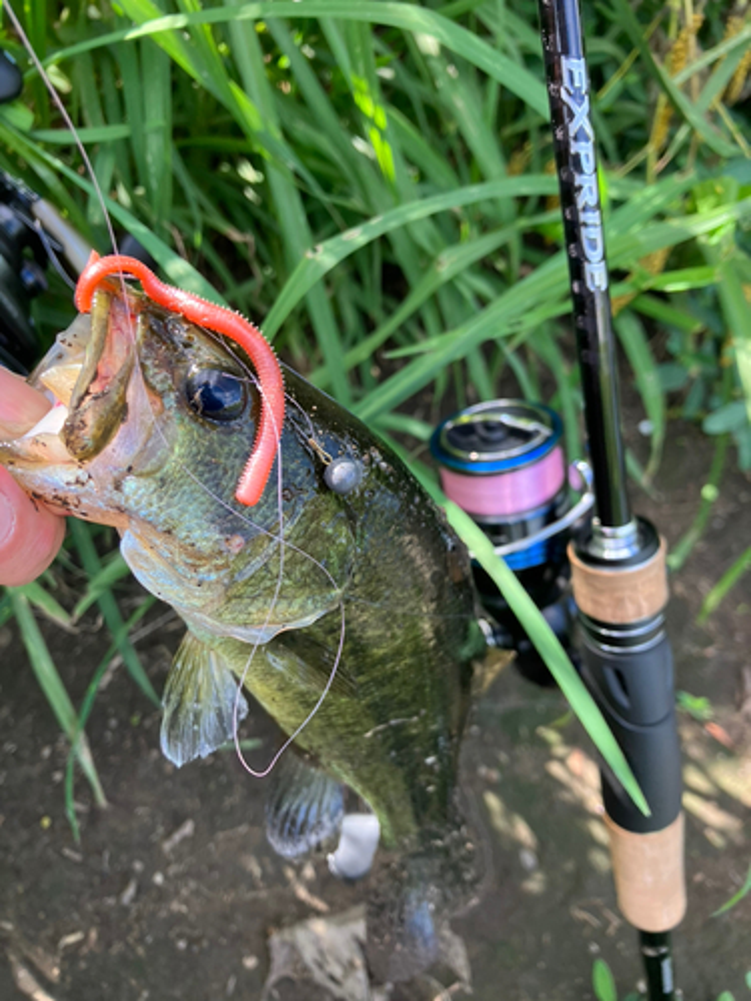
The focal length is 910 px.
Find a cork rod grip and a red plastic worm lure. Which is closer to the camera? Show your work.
Cork rod grip: pixel (649, 875), depth: about 32.7 cm
Red plastic worm lure: pixel (219, 327), depth: about 21.1 cm
Compare the depths: 21.1 < 32.7
Answer: red plastic worm lure
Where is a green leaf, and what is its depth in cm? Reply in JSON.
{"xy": [543, 641], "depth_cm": 29.4}
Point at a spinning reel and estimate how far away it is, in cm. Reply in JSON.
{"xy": [519, 513], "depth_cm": 32.9}
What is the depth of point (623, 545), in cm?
28.3
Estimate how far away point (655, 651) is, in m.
0.291
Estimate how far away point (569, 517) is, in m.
0.332
